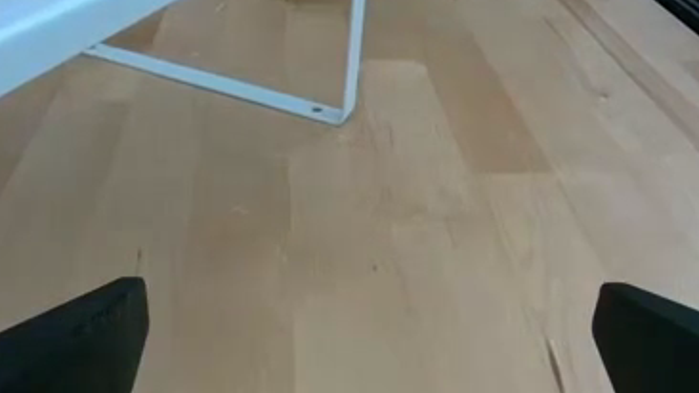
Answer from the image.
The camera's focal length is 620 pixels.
- What's the distance from my viewpoint to point [436, 31]?
- 49.8 cm
- what depth is point [218, 6] at
- 50.9 cm
- At what distance from the camera does point [568, 268] appear?
- 29.5 cm
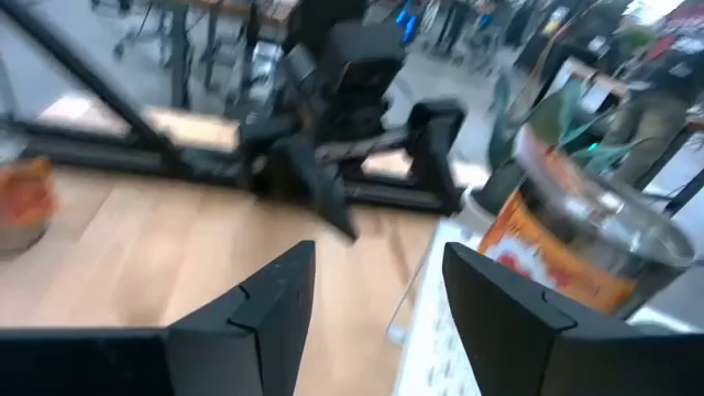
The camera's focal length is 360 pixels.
- What's the distance from my viewpoint to point [399, 273]?
- 41.7 cm
- what depth is point [128, 267] at
- 32.7 cm
- At what distance from the camera does point [209, 52] appear?
- 258.4 cm
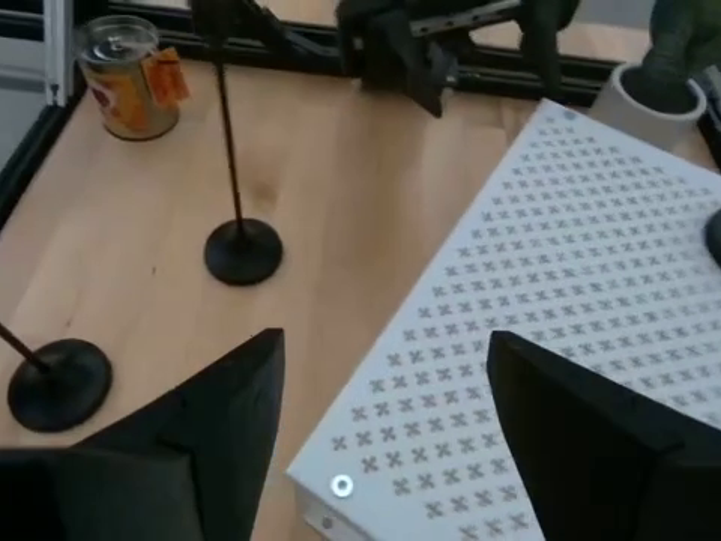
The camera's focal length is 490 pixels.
- What's the distance from my viewpoint to point [144, 178]?
- 46.1 cm
- what depth is point [440, 417] at
- 22.6 cm
- At what distance from the camera does point [422, 205] appear?
- 47.6 cm
